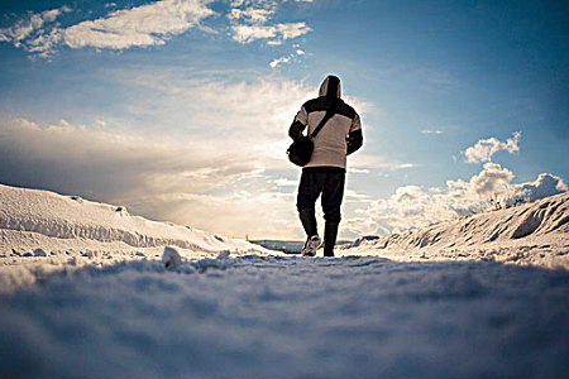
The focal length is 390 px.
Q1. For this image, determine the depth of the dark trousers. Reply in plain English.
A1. 3789 mm, roughly.

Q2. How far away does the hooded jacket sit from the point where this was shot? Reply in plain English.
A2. 3799 mm or so.

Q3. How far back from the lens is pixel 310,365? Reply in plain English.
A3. I'd estimate 1128 mm.

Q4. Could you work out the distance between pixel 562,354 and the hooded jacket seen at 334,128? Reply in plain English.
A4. They're about 2998 mm apart.

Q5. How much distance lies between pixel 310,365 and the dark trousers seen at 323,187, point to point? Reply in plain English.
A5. Best guess: 2789 mm.

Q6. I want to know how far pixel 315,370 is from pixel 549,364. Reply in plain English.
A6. approx 654 mm

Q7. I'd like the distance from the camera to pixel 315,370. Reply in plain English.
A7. I'd say 1118 mm.

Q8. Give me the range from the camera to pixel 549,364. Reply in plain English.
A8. Roughly 1090 mm.

